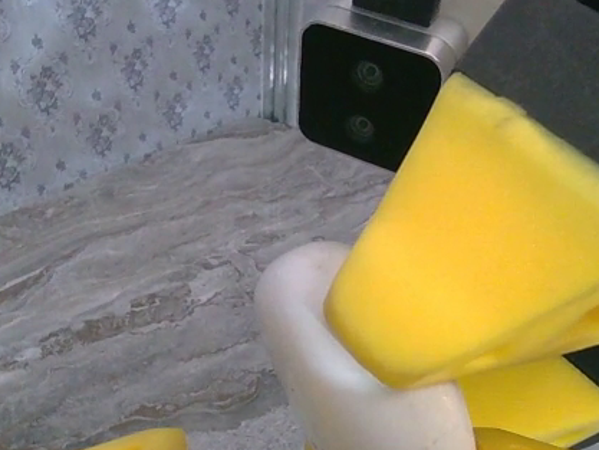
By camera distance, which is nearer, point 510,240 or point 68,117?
point 510,240

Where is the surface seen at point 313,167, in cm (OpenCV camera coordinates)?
(1.8, -6.9, 69.1)

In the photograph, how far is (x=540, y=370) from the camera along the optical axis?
11.9 centimetres

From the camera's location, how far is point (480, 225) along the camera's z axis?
0.224ft

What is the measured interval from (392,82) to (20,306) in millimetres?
384

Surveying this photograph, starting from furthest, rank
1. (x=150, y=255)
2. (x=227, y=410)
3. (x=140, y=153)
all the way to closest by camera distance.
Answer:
(x=140, y=153) → (x=150, y=255) → (x=227, y=410)

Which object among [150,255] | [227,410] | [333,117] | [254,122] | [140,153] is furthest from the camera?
[254,122]

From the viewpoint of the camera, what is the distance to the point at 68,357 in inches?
15.37

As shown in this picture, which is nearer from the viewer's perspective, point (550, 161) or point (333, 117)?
point (550, 161)

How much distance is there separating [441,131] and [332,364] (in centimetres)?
3.4

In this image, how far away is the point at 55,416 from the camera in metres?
0.345

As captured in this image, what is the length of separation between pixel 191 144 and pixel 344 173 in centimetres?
20.4

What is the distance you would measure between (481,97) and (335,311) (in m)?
0.034

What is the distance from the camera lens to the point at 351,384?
72mm

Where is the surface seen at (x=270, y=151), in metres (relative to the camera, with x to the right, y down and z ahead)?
(-0.036, -0.093, 0.731)

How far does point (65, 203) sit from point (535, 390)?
55.1 centimetres

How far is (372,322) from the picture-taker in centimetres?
7.3

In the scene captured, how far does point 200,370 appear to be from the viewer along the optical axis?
0.385 m

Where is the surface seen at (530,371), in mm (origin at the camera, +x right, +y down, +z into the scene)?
(50, 32, 118)

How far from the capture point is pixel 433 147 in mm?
73

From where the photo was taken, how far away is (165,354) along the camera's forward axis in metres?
0.396

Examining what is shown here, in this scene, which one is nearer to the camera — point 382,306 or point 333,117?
point 382,306
